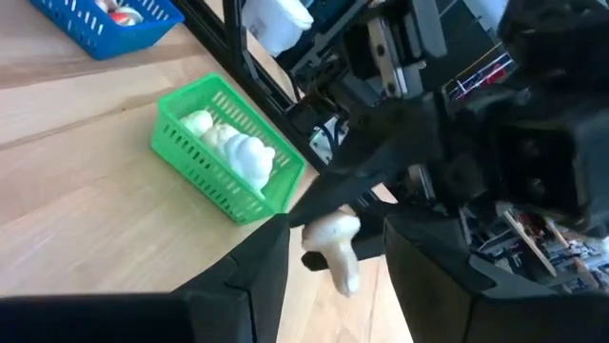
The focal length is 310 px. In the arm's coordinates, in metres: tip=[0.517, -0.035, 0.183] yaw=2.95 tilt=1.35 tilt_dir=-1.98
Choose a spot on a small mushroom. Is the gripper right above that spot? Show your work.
Small mushroom: at (328, 232)
Where the gripper would land: below the image
Gap right in the image: about 0.020 m
Gap up in the image: about 0.022 m
Image right, in the arm's axes = (cos(yaw), sin(yaw)) = (cos(2.95), sin(2.95)) = (-0.982, 0.190)
Image up, in the arm's axes = (-sin(yaw), cos(yaw)) = (-0.190, -0.982)
Move = gap right * image right + gap up * image up = 0.020 * (-0.982, 0.190) + 0.022 * (-0.190, -0.982) = (-0.024, -0.018) m
Target = tip + move = (0.517, -0.035) + (-0.024, -0.018) = (0.493, -0.053) m
Length of the move = sqrt((-0.024)^2 + (-0.018)^2) = 0.030 m
Lined up (within 0.02 m)? 0.030 >= 0.02, so no
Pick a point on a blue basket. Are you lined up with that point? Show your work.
Blue basket: at (108, 39)
Where the gripper would land: below the image
Gap right in the image: about -0.147 m
Gap up in the image: about 0.238 m
Image right, in the arm's axes = (cos(yaw), sin(yaw)) = (cos(2.95), sin(2.95)) = (-0.982, 0.190)
Image up, in the arm's axes = (-sin(yaw), cos(yaw)) = (-0.190, -0.982)
Move = gap right * image right + gap up * image up = -0.147 * (-0.982, 0.190) + 0.238 * (-0.190, -0.982) = (0.099, -0.262) m
Target = tip + move = (0.517, -0.035) + (0.099, -0.262) = (0.616, -0.297) m
Length of the move = sqrt(0.099^2 + (-0.262)^2) = 0.280 m
Lined up (within 0.02 m)? 0.280 >= 0.02, so no
